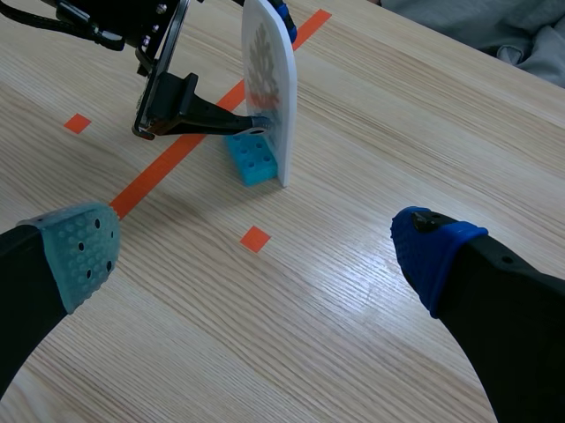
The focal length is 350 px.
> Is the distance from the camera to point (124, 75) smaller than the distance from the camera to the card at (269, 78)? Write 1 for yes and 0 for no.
0
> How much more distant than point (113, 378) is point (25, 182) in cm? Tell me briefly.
Relative to point (113, 378), point (25, 182) is further back by 6.2 cm.
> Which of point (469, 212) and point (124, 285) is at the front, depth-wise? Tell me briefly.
Of point (469, 212) and point (124, 285), the shallower in depth is point (124, 285).
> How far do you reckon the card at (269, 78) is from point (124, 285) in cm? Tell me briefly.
The segment joining the card at (269, 78) and point (124, 285) has a length of 19.9 cm.
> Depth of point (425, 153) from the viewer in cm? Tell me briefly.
From where the picture was taken, point (425, 153) is about 37.5 cm away.
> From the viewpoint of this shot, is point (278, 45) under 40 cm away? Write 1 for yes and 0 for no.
1
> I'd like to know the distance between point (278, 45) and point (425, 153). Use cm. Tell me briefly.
The vector from point (278, 45) to point (425, 153) has a length of 22.0 cm.
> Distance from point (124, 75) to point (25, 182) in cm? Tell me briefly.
Measured in 3D, the distance from point (25, 182) to point (124, 75) is 15.5 cm.
